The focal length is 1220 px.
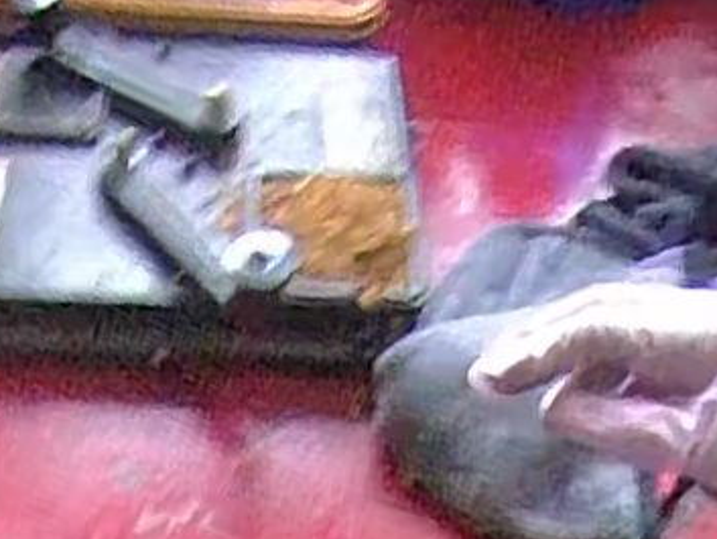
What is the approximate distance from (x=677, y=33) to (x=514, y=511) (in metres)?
0.35

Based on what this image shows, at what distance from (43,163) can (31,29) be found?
9.1cm

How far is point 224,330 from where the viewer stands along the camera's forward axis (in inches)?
22.02

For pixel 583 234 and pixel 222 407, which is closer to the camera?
pixel 222 407

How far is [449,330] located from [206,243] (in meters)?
0.12

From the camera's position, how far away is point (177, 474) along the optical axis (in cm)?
53.7

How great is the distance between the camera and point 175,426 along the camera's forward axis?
556 mm

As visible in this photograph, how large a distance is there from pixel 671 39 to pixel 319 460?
1.193 ft

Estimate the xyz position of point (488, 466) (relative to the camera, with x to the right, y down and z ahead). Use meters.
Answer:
(0.055, 0.084, 0.529)

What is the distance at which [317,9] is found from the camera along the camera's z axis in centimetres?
68.4

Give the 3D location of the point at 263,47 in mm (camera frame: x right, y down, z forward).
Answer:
(-53, -123, 670)

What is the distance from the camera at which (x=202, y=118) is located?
1.993 feet

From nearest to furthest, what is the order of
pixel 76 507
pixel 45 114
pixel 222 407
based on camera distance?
pixel 76 507, pixel 222 407, pixel 45 114

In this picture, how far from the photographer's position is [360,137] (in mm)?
626

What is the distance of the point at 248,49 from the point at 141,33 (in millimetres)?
61

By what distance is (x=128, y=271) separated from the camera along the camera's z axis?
55.4 cm

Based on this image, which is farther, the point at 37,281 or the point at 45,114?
the point at 45,114

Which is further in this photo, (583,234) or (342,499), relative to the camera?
(583,234)

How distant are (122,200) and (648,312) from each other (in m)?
0.26

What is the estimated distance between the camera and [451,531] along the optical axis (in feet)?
1.74

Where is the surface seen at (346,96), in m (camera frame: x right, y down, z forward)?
(-0.007, -0.091, 0.642)

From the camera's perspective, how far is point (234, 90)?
0.62 m

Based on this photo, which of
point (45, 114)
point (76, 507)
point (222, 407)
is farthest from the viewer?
point (45, 114)
